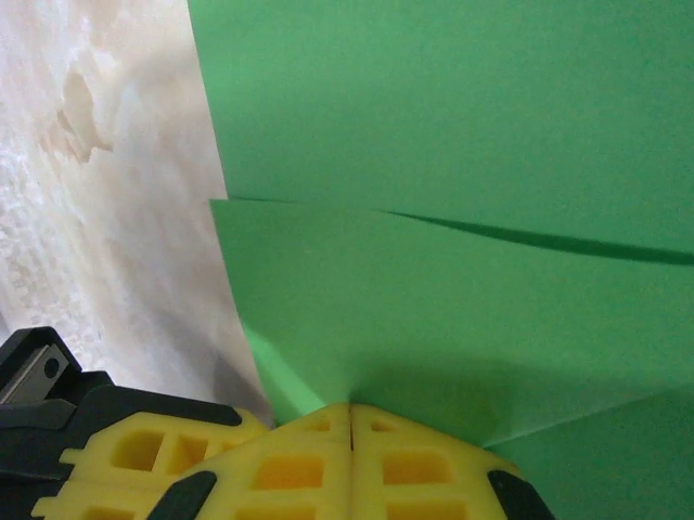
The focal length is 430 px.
closer one (the surface at (422, 426), the surface at (150, 291))	The surface at (422, 426).
closer one (the surface at (65, 75), the surface at (264, 235))	The surface at (264, 235).
lens-to-surface at (217, 185) distance	4 inches.
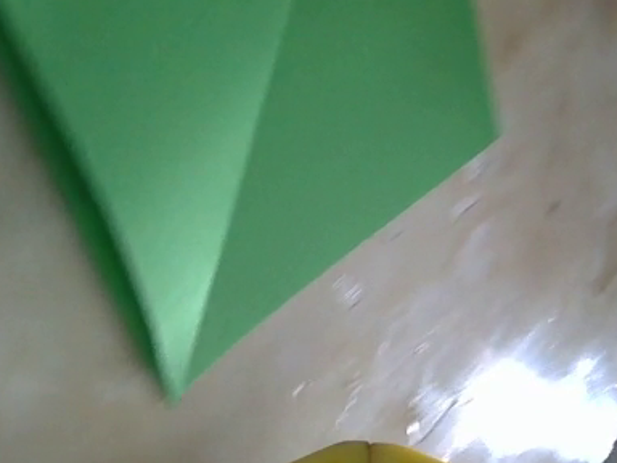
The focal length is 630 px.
closer one (the surface at (433, 124), the surface at (600, 206))	The surface at (433, 124).
lens-to-surface at (253, 288) distance	4 inches.
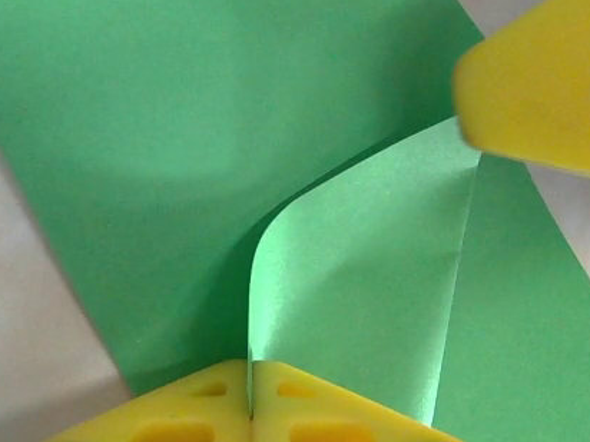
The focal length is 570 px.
lens-to-surface at (450, 188) distance	5 inches.
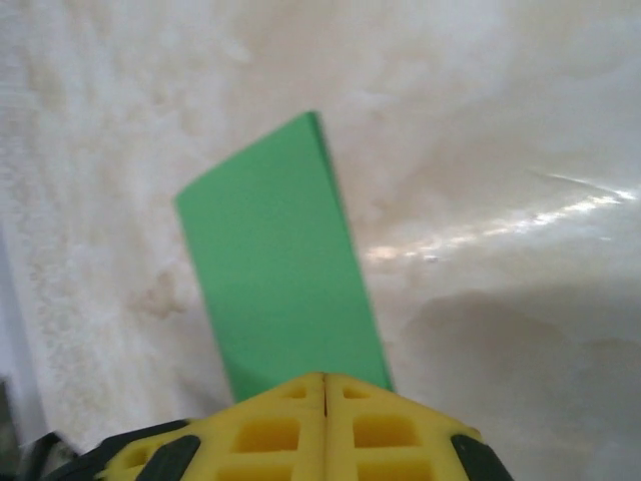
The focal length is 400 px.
lens-to-surface at (527, 56) distance	3 inches.
